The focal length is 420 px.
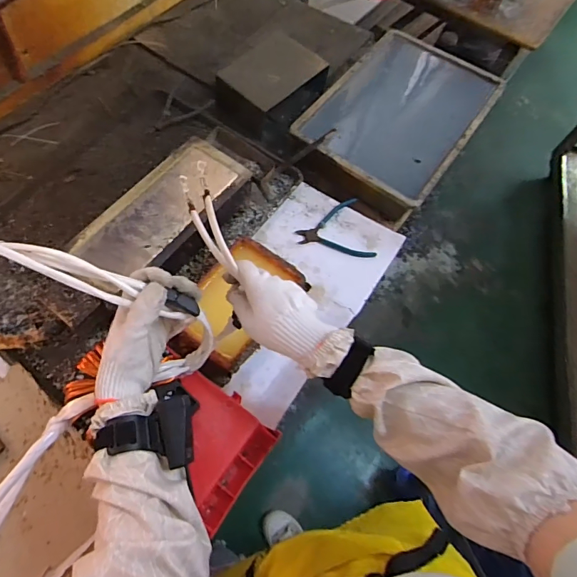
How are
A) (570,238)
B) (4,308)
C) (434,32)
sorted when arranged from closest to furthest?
(4,308), (570,238), (434,32)

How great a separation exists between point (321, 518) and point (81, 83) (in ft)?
4.614

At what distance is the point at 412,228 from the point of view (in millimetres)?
1951

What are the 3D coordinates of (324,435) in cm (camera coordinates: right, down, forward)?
(11.9, 50.8, 148.9)

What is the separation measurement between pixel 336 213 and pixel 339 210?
0.036 feet

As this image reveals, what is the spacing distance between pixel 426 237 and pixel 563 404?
2.603 feet

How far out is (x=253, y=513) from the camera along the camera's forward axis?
1.336 meters

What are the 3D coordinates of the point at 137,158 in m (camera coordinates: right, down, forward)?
(-0.305, -0.261, 0.810)

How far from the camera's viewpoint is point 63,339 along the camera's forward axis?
65.6 cm

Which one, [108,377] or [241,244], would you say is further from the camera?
[241,244]

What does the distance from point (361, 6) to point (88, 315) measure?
7.038ft

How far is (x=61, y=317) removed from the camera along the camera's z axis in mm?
599

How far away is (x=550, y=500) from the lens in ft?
1.105

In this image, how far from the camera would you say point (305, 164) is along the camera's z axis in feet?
2.912

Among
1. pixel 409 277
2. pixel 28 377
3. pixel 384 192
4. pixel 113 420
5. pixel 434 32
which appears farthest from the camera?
pixel 434 32

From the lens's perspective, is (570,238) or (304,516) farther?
(570,238)

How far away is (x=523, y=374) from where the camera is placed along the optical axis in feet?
5.838

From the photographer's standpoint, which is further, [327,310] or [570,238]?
[570,238]

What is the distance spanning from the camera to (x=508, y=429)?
38.7 centimetres

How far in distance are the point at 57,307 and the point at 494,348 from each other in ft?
5.810

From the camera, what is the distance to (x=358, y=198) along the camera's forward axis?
86.4 centimetres

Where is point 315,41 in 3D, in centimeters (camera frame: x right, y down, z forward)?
(6.8, -66.1, 112.9)

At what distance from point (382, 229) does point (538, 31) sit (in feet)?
2.947
